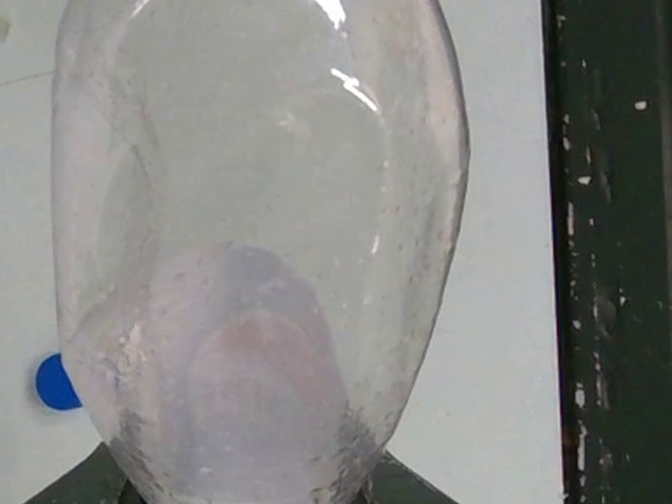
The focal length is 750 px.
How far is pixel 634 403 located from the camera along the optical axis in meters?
0.34

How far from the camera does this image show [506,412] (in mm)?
346

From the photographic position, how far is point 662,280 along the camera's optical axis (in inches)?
13.26

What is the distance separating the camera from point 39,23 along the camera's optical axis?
0.40 m

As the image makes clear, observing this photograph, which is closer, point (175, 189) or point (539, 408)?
point (175, 189)

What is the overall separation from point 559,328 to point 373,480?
266 millimetres

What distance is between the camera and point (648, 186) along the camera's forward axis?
34.0 centimetres

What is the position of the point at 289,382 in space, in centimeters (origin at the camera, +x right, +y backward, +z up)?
(-0.5, -7.6, -1.3)

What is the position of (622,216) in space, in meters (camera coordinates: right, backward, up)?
(0.122, -0.342, 0.015)

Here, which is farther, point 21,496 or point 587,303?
point 21,496

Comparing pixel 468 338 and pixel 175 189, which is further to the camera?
pixel 468 338

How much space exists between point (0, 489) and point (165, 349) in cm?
36.8

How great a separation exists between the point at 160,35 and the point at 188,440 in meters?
0.04

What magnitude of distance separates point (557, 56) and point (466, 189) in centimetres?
6.9

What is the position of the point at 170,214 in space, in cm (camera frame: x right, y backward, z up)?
(-1.6, -7.3, 0.4)

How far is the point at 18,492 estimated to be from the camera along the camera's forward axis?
38.0 centimetres

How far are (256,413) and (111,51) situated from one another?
3.9cm

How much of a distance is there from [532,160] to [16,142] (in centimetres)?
26.2

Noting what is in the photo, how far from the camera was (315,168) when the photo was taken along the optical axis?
7.3cm

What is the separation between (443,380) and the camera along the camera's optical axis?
351 millimetres

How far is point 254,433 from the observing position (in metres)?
0.08

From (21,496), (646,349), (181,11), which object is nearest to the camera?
(181,11)

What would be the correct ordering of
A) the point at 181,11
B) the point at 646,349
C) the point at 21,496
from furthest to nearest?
the point at 21,496
the point at 646,349
the point at 181,11
